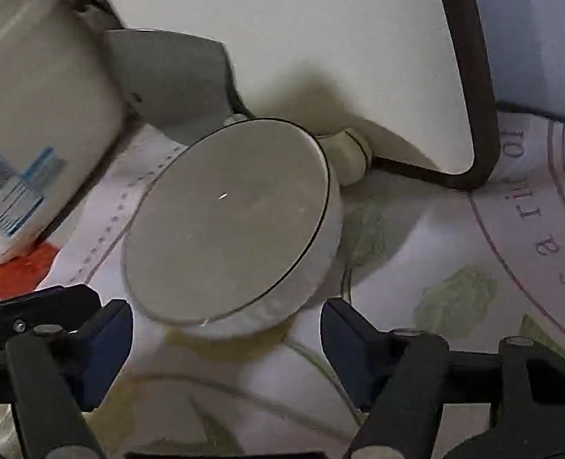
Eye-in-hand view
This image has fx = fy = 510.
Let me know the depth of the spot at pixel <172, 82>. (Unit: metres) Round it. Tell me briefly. Depth: 0.36 metres.
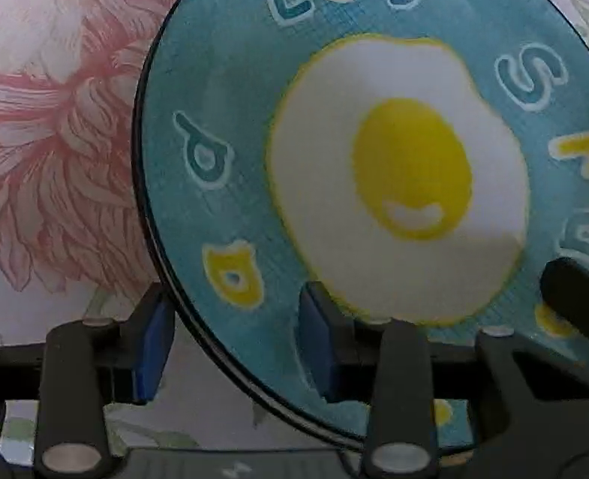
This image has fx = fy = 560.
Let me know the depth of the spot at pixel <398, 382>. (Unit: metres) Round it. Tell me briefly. Depth: 0.08 metres.
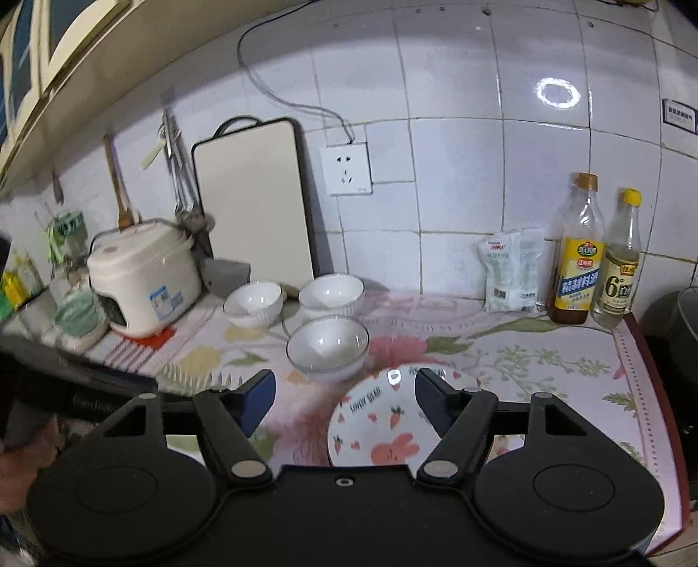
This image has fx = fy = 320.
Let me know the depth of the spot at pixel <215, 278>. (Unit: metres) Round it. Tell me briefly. Depth: 0.73 metres.
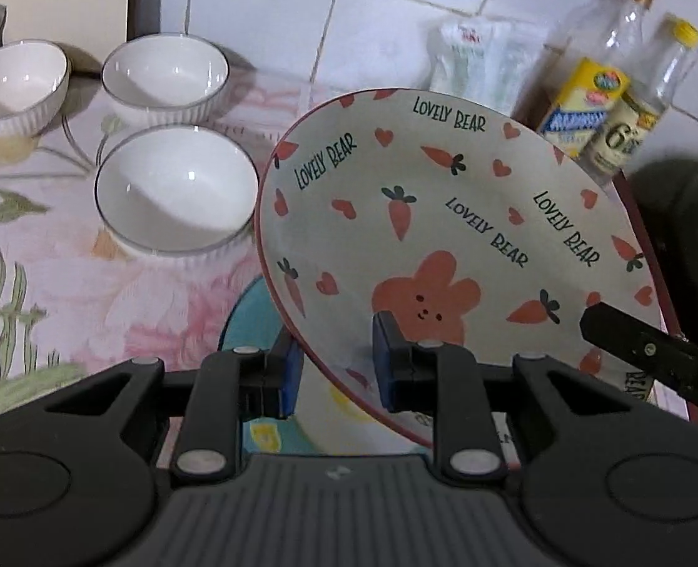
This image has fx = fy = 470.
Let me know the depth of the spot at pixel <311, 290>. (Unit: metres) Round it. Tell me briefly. Depth: 0.16 metres.
